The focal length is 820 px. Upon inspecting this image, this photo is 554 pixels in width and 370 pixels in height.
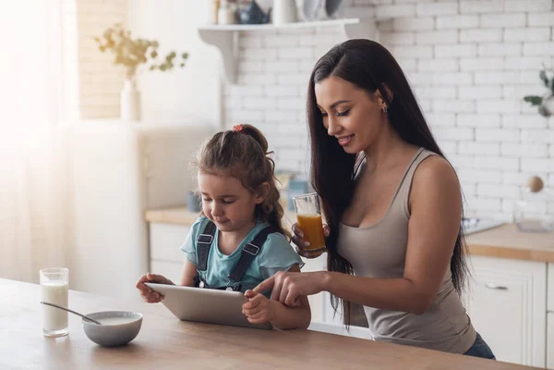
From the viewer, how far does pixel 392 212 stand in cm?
229

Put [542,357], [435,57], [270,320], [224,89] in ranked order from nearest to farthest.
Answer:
[270,320] < [542,357] < [435,57] < [224,89]

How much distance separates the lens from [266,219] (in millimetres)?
2414

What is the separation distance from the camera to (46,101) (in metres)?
4.48

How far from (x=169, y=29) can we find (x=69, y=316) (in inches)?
115

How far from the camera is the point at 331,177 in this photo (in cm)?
250

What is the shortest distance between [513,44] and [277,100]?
4.51 feet

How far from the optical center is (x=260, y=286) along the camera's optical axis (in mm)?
2094

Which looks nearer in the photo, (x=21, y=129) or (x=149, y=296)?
(x=149, y=296)

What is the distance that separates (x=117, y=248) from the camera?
4.50m

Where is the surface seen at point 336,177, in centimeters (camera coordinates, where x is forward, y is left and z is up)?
(250, -18, 2)

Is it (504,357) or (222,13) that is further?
(222,13)

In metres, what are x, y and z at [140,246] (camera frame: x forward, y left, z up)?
(4.43, 0.74, -0.33)

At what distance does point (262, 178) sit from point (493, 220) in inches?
77.6

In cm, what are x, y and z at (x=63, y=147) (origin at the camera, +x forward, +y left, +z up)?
(459, 120, 21)

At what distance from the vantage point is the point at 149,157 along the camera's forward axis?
443 cm

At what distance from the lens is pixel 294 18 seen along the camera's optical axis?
13.9 ft

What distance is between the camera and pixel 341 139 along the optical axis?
2.34 meters

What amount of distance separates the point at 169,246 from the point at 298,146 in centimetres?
91

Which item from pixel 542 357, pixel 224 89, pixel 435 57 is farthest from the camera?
pixel 224 89

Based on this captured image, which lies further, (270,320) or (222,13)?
(222,13)

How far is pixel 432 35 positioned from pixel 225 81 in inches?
52.4

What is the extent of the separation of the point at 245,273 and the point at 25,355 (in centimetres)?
64
